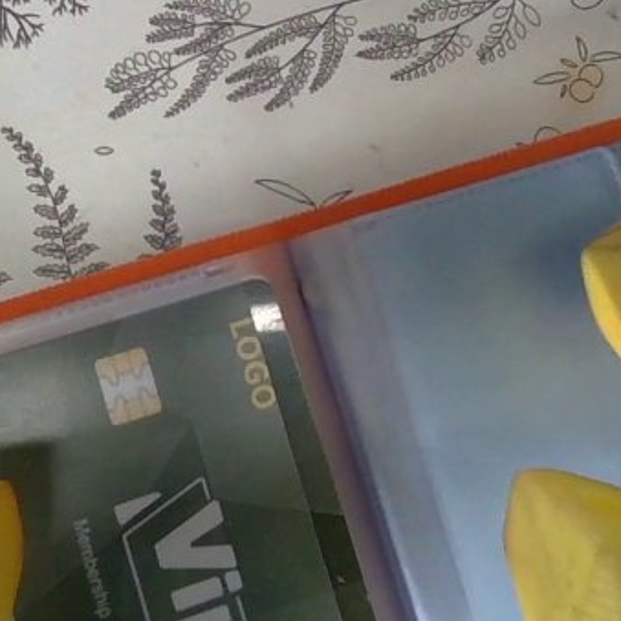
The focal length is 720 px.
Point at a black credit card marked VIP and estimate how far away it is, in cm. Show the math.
Location: (196, 620)
Edges: (140, 598), (236, 569)
Size in the image = √((236 − 140)² + (598 − 569)²) = 100 px
Physical size ≈ 1.6 cm
Depth = focal length × physical size / size in the image = 720 × 1.6 / 100 = 11.5 cm
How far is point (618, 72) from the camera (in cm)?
14.4
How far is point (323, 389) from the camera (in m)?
0.12
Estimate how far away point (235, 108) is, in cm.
13.6
